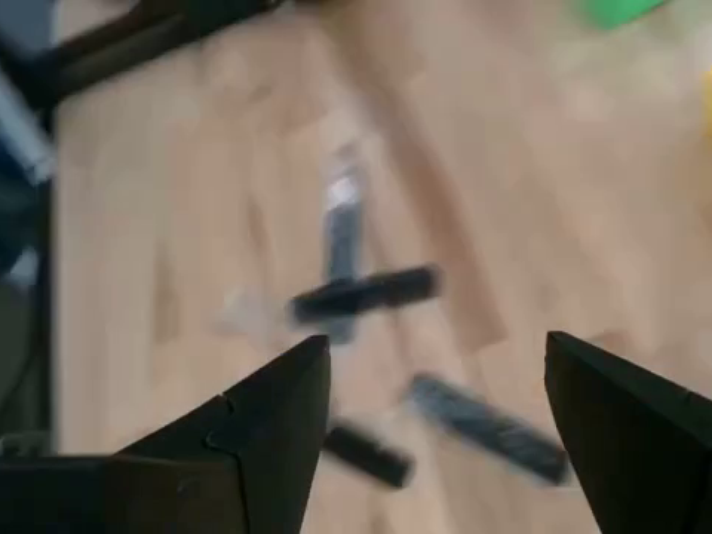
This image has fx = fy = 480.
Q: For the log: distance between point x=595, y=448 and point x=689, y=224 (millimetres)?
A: 349 mm
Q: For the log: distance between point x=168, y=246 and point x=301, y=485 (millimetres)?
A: 442 mm
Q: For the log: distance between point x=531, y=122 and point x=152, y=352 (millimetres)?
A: 401 mm
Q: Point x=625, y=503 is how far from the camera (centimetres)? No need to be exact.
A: 7 cm
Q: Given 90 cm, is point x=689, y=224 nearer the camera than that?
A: yes
